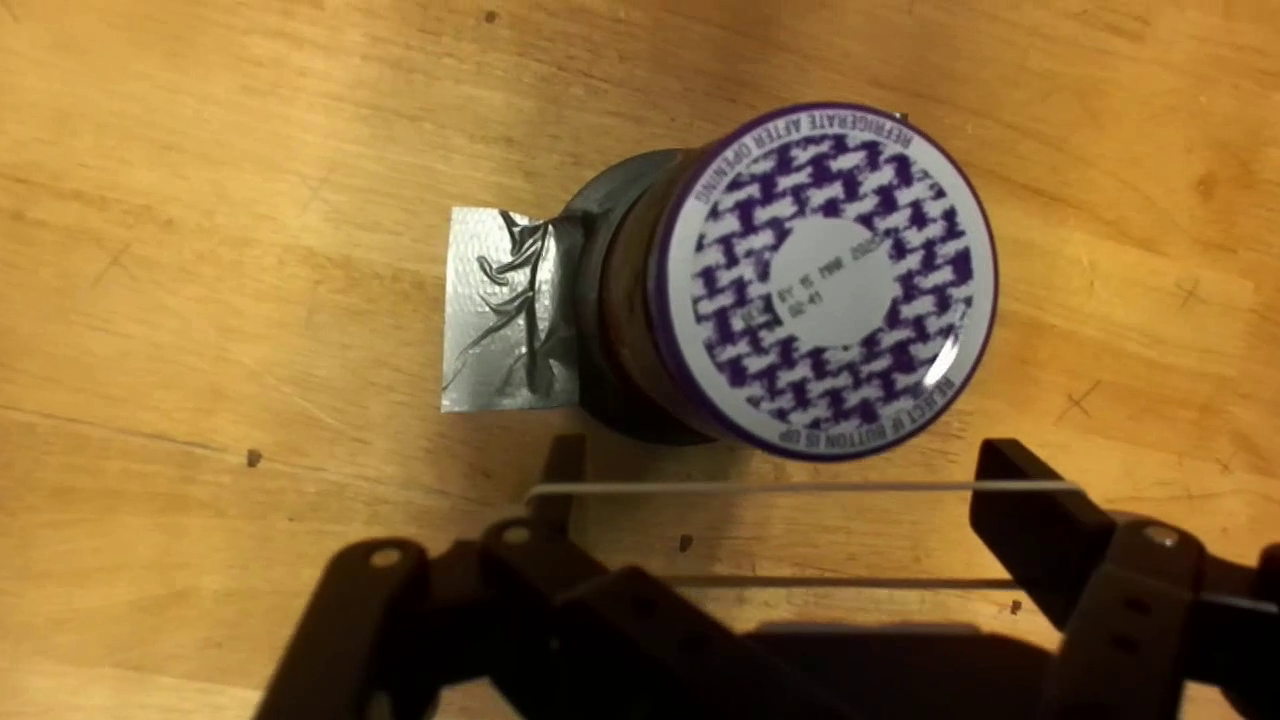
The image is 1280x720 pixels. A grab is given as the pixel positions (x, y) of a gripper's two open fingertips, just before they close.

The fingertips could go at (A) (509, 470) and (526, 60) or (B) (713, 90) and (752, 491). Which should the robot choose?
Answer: B

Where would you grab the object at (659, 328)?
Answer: [[756, 91], [795, 482]]

